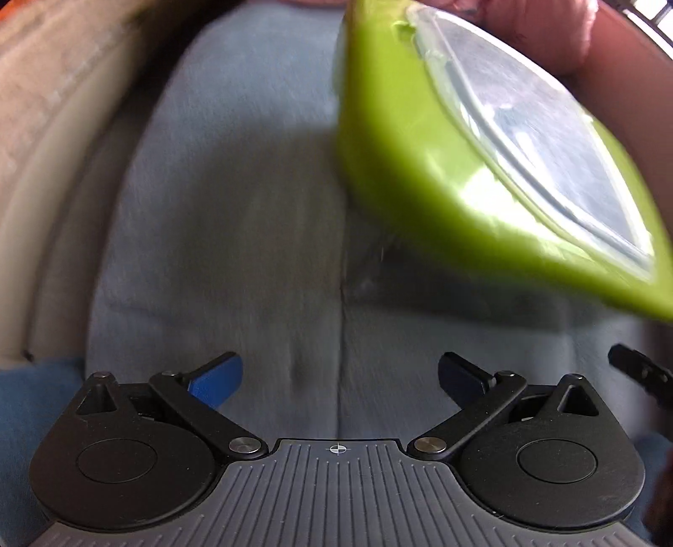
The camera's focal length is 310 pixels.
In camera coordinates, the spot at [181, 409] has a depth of 0.07 m.
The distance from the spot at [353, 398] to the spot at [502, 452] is 0.17 m.
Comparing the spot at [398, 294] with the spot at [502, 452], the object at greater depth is the spot at [398, 294].
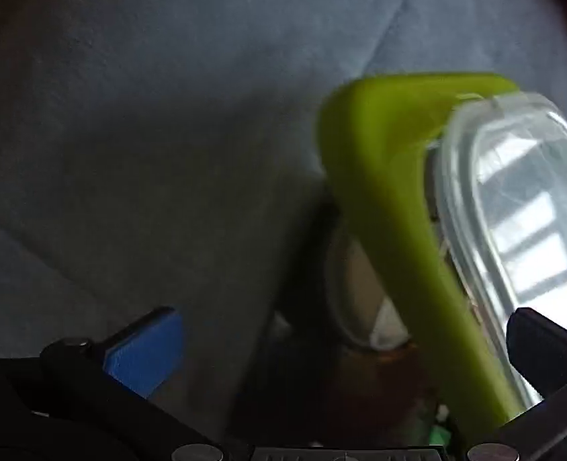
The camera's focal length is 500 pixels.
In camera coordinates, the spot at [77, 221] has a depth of 0.24 m.
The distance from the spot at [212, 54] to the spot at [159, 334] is 0.21 m.
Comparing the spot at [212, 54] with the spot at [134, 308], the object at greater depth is the spot at [212, 54].
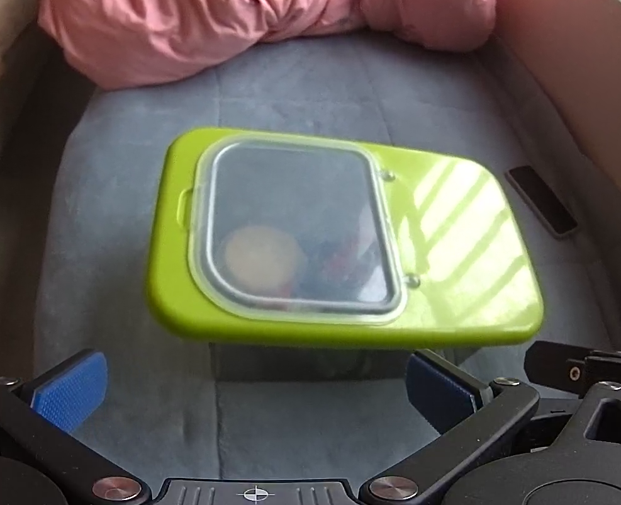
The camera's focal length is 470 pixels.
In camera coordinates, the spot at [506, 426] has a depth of 0.08 m.
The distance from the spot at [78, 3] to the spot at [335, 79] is 0.46 m.
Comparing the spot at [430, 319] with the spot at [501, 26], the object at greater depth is the spot at [501, 26].
